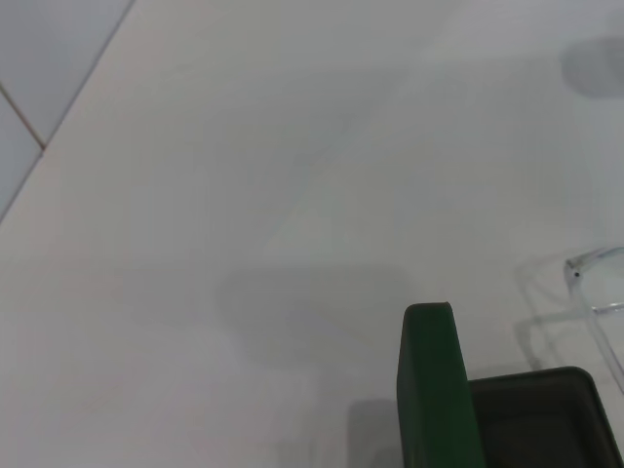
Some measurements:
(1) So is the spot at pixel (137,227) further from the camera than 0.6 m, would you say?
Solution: Nope.
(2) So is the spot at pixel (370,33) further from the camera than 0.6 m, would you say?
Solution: Nope.
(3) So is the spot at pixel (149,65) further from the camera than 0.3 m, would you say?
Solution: Yep.
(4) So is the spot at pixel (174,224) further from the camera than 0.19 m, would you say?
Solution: Yep.
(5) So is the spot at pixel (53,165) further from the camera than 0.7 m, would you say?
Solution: Nope.
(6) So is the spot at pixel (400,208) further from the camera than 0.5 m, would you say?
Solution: Nope.
